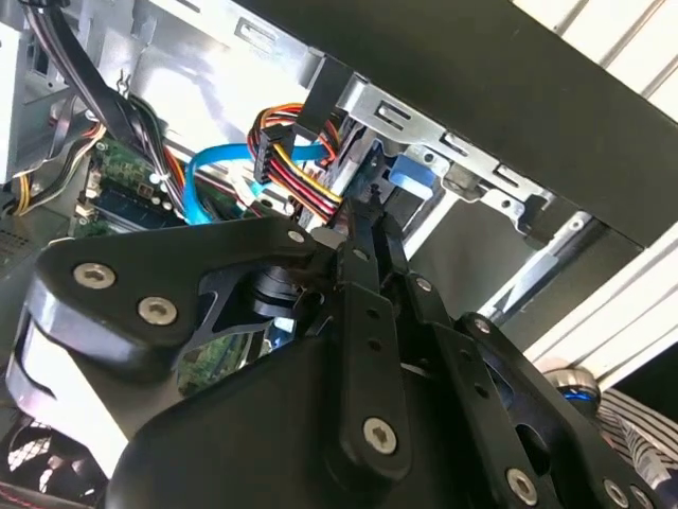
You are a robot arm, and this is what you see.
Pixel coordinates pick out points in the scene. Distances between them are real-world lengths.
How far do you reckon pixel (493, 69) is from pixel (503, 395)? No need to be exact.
Around 9 cm.
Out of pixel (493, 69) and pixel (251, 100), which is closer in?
Looks like pixel (493, 69).
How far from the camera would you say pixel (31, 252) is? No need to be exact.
About 31 cm from the camera.
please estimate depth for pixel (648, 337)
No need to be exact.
Its depth is about 40 cm.
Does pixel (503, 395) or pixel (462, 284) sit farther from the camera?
Pixel (462, 284) is the farther one.
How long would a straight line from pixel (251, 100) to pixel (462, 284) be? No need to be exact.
Close to 19 cm.
